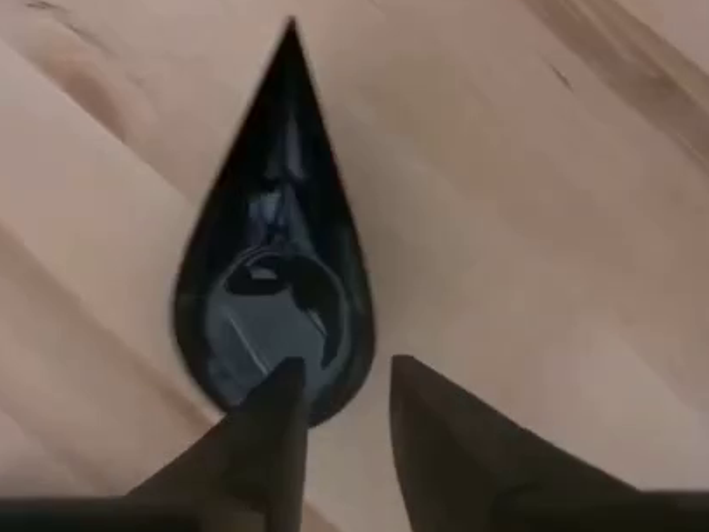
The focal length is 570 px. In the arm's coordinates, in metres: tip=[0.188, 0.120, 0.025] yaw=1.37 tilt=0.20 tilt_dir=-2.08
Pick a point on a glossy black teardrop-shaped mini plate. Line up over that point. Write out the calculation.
Glossy black teardrop-shaped mini plate: at (273, 265)
Where the gripper would land: (363, 332)
Error right in the picture ≈ -0.021 m
Error up in the picture ≈ 0.016 m
Picture right, in the arm's axes = (cos(yaw), sin(yaw)) = (cos(1.37), sin(1.37)) = (0.199, 0.980)
Picture up, in the arm's axes = (-sin(yaw), cos(yaw)) = (-0.980, 0.199)
Move = error right × picture right + error up × picture up = -0.021 × (0.199, 0.980) + 0.016 × (-0.980, 0.199) = (-0.020, -0.017) m
New position = tip + move = (0.188, 0.120) + (-0.020, -0.017) = (0.168, 0.103) m
Distance to move = √((-0.020)² + (-0.017)²) = 0.026 m
Lined up before moving (within 0.02 m)? 0.026 ≥ 0.02, so no
